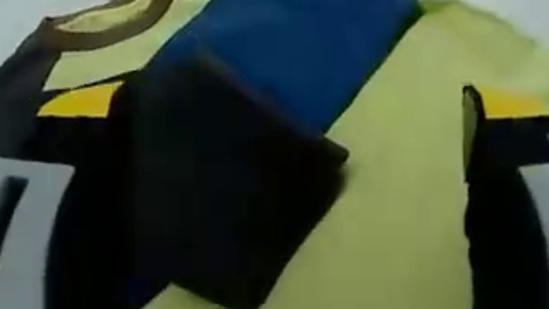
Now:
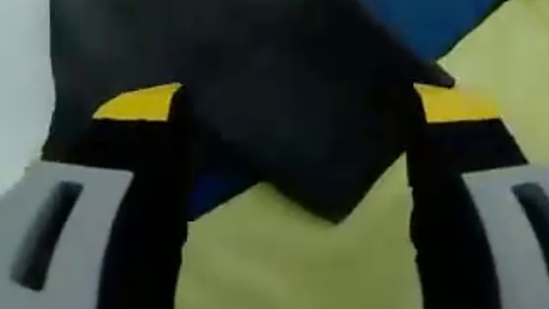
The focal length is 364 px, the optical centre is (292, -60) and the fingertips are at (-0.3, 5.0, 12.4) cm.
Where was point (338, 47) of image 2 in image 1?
[221, 131]
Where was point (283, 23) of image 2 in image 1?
[159, 118]
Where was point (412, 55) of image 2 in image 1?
[301, 125]
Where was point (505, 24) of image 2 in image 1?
[416, 51]
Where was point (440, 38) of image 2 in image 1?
[332, 95]
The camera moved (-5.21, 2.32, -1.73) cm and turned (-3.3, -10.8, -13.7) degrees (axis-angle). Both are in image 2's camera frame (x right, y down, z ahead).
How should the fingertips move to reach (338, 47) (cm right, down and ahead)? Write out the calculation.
Match in image 1: (221, 131)
Lens distortion: too large to triangulate
Depth by eye ≈ 19.8 cm
Right of the camera ≈ 2.6 cm
Down from the camera ≈ 6.0 cm
From the fingertips = (right, down, depth) − fingertips = (2.6, 6.0, 19.8) − (-0.3, 5.0, 12.4) = (2.9, 1.0, 7.4) cm
Between the fingers? no
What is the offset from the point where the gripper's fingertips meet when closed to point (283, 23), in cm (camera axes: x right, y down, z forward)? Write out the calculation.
Match in image 1: (159, 118)
Lens distortion: too large to triangulate
Depth by eye ≈ 21.3 cm
Right of the camera = (x − centre x) × depth ÷ focal length = (283 − 292) × 21.3 ÷ 364 = -0.5 cm
Down from the camera = (y − centre y) × depth ÷ focal length = (23 − (-60)) × 21.3 ÷ 364 = 4.9 cm
From the fingertips = (right, down, depth) − fingertips = (-0.5, 4.9, 21.3) − (-0.3, 5.0, 12.4) = (-0.2, -0.1, 8.9) cm
Between the fingers? no
